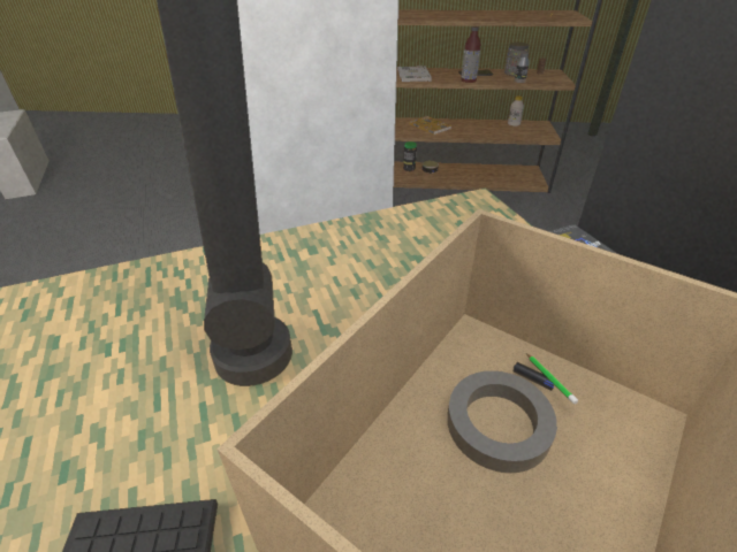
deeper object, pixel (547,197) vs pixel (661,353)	Pixel (547,197)
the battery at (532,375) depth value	554 mm
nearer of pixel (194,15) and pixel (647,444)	Pixel (194,15)
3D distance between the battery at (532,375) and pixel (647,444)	135 mm
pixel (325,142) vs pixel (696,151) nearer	Pixel (696,151)
